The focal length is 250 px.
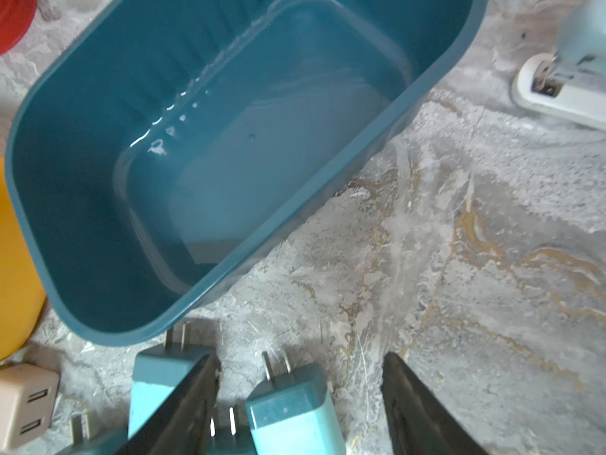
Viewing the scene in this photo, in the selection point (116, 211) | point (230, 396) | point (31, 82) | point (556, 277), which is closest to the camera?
point (556, 277)

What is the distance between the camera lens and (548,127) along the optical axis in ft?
0.475

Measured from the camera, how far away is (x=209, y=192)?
0.190 metres

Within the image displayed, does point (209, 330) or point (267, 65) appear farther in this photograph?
point (267, 65)

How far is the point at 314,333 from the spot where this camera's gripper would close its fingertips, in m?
0.064

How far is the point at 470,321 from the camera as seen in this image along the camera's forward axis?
141mm

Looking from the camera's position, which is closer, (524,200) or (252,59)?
(524,200)

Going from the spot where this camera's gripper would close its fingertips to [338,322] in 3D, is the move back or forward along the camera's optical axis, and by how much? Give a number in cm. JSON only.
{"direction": "forward", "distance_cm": 6.1}

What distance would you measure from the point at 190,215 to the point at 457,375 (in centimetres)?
19.4

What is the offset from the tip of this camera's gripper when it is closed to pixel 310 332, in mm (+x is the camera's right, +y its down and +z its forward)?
(3, 11, 64)

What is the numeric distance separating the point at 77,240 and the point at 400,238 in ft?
0.629

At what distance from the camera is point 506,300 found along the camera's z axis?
5.44 inches

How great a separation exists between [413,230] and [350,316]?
0.062 meters

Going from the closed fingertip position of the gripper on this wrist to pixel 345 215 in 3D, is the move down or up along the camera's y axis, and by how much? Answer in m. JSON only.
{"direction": "up", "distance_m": 0.057}

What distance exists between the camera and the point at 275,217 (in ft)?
0.346

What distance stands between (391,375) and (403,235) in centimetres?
8.7

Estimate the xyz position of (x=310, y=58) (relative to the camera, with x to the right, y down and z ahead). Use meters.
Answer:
(0.006, -0.118, 0.190)

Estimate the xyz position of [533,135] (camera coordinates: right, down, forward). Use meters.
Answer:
(0.134, -0.050, 0.146)

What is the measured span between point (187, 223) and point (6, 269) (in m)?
0.119

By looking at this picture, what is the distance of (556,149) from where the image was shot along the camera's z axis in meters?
0.143

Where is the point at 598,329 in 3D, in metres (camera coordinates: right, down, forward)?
(0.150, 0.048, 0.128)

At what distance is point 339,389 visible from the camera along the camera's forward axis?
15.0 centimetres

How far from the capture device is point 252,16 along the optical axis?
0.650 feet

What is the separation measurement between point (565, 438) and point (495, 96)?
17.3 cm

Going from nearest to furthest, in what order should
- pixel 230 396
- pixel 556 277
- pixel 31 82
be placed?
pixel 556 277 → pixel 230 396 → pixel 31 82

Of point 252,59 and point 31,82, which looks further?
point 31,82

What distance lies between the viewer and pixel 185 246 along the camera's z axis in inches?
7.32
